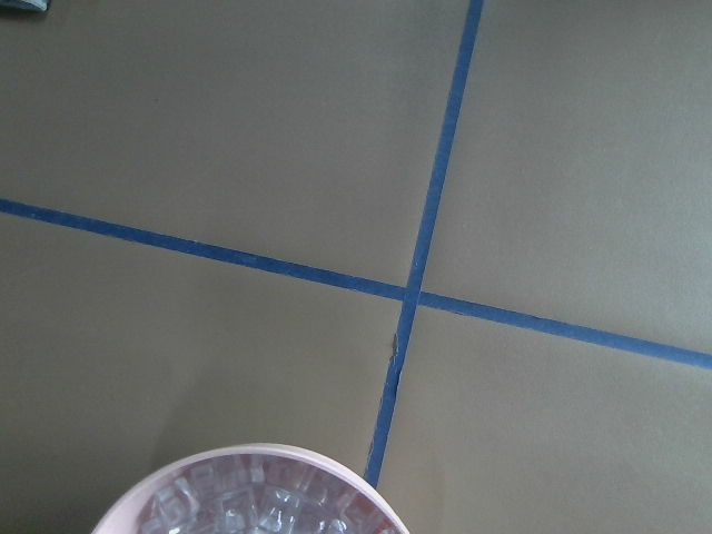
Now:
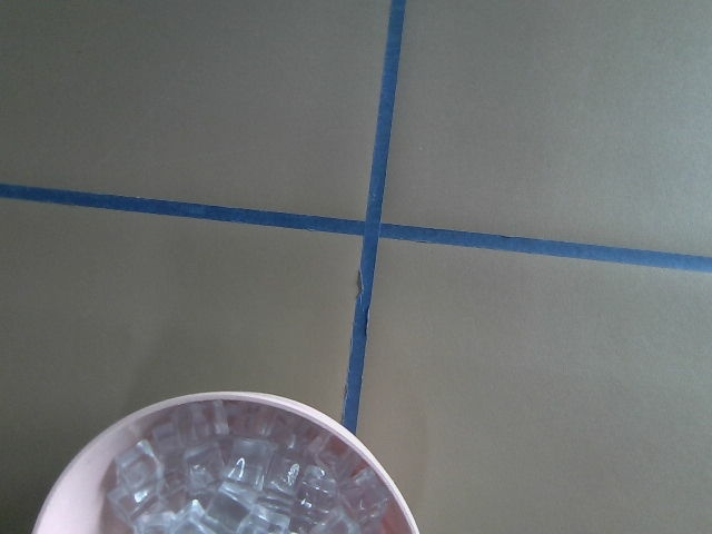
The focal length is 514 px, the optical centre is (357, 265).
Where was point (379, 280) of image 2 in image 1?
[414, 345]
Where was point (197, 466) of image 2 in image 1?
[231, 511]
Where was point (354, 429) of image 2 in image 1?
[376, 486]
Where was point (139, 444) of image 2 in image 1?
[177, 481]
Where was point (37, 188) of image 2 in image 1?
[101, 222]
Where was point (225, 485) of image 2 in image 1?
[255, 532]
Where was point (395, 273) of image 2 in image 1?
[429, 339]
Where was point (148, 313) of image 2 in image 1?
[192, 351]
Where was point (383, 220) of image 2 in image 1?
[423, 289]
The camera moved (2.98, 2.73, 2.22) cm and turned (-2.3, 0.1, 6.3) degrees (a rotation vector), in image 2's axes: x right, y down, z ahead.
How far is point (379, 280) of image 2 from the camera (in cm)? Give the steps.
Match in image 1: (414, 345)
Lens distortion: small
Without the rotation = (414, 345) rotated by (2.3, -0.1, -6.3) degrees = (420, 317)
Parallax in x = 420 - 379 = 41 px
Pixels from centre = 420 - 357 = 63 px
Depth = (focal length * move right - pixels from centre * move ahead) / parallax = (514 * 2.98 - 63 * 2.22) / 41 = (1531.72 - 139.86) / 41 = 1391.86 / 41 = 33.9 cm
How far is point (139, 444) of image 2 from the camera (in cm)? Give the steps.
Match in image 1: (177, 481)
Lens distortion: small
Without the rotation = (177, 481) rotated by (2.3, -0.1, -6.3) degrees = (202, 475)
Parallax in x = 202 - 139 = 63 px
Pixels from centre = 202 - 357 = -155 px
Depth = (focal length * move right - pixels from centre * move ahead) / parallax = (514 * 2.98 - (-155) * 2.22) / 63 = (1531.72 - (-344.1)) / 63 = 1875.82 / 63 = 29.8 cm
